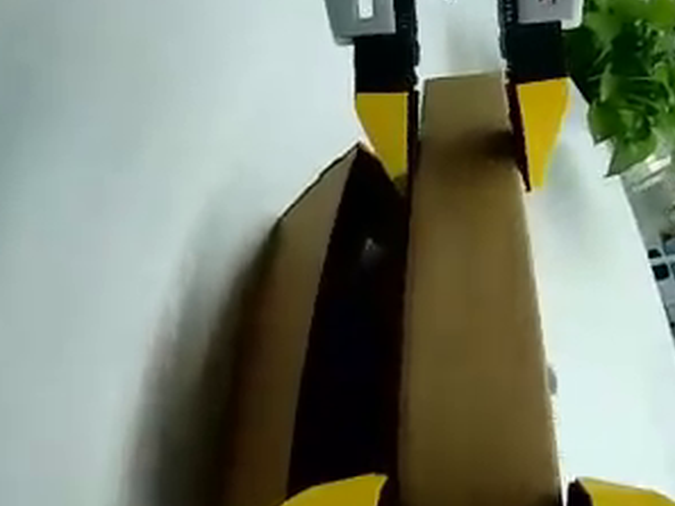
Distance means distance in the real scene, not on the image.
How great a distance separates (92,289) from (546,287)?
1.634ft

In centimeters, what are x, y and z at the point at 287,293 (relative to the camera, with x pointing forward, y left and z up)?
(24.0, 2.5, -2.0)

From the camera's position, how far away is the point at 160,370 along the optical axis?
0.237 metres

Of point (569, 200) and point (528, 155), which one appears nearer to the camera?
point (528, 155)

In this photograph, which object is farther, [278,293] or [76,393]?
[278,293]

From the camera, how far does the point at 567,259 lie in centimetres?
62.6

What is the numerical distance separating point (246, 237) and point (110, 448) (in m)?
0.160

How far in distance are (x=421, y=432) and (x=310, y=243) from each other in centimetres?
13.9

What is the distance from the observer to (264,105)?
38.0 cm

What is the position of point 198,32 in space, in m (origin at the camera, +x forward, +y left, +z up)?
(0.366, 0.127, 0.182)

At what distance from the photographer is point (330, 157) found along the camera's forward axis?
403 mm

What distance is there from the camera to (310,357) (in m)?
0.190

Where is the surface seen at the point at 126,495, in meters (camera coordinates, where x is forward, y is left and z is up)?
(0.193, 0.109, -0.111)

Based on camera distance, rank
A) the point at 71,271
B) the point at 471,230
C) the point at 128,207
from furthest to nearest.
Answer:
the point at 128,207
the point at 71,271
the point at 471,230

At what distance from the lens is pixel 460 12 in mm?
851

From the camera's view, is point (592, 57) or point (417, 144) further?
point (592, 57)

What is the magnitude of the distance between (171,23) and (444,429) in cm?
37.2

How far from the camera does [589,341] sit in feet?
1.829

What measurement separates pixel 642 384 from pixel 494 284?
0.656m

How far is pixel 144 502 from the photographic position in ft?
0.645

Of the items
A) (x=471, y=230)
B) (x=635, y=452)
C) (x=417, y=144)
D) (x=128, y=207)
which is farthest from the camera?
(x=635, y=452)

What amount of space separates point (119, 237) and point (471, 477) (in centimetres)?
22.6

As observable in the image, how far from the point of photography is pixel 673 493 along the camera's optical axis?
52.8cm
